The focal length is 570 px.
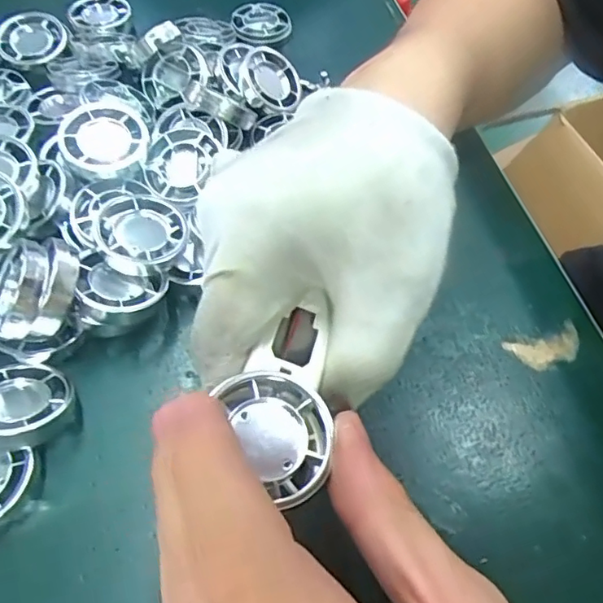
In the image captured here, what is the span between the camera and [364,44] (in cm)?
80.2

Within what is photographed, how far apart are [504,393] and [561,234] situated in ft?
1.97

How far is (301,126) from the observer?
0.624 feet

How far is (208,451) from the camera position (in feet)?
0.39

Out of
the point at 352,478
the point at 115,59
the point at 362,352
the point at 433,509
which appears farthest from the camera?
the point at 115,59

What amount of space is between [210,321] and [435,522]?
4.45 inches

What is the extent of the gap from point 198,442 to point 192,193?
171 mm

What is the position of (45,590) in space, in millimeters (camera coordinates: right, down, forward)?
(-85, 95, 192)

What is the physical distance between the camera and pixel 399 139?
0.606ft

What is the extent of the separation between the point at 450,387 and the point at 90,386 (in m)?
0.15

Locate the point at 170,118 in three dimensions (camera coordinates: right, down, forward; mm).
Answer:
(-67, -94, 289)

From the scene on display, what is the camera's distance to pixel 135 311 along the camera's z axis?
0.22m

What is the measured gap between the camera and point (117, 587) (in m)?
0.19

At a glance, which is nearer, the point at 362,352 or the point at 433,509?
the point at 362,352

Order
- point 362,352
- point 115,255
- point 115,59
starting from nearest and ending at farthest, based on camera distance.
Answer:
point 362,352 → point 115,255 → point 115,59

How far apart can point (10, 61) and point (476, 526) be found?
341mm

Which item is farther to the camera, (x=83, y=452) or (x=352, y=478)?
(x=83, y=452)

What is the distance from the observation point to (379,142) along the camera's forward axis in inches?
7.28

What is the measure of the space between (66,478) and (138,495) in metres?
0.03

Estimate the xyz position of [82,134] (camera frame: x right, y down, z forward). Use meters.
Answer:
(-0.099, -0.076, 0.258)

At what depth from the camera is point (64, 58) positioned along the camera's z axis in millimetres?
331

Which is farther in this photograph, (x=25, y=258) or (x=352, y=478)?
(x=25, y=258)

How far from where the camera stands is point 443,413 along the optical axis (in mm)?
233
